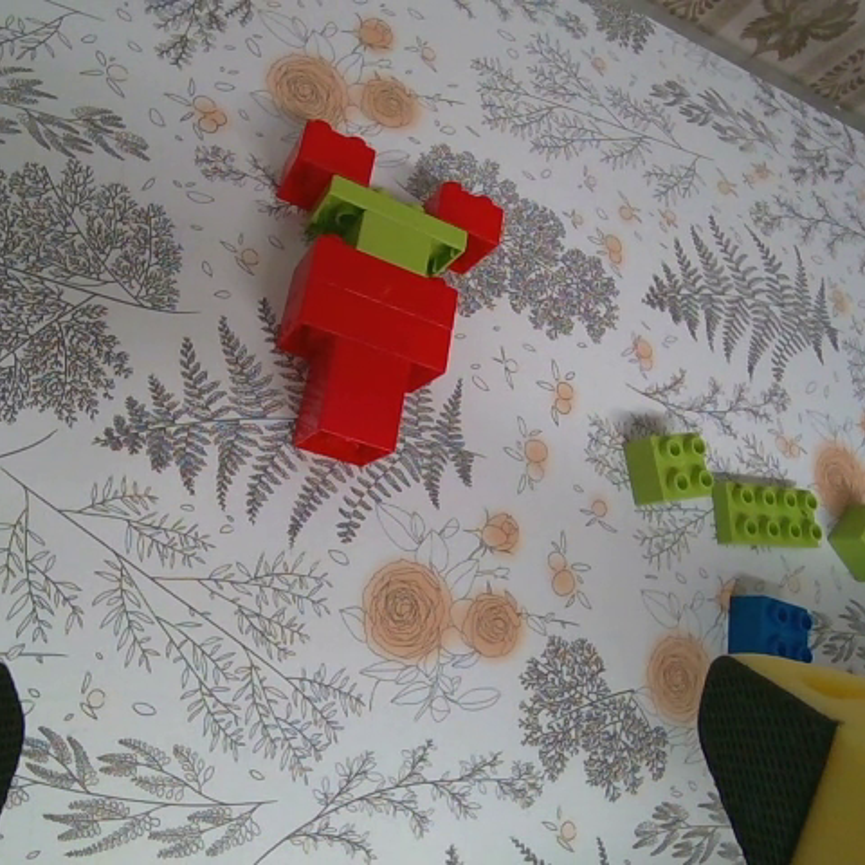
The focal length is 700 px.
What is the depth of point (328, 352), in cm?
26.8
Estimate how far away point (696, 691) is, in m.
0.333
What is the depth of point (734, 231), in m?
0.420
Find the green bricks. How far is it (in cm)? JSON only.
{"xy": [766, 514], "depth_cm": 35.9}
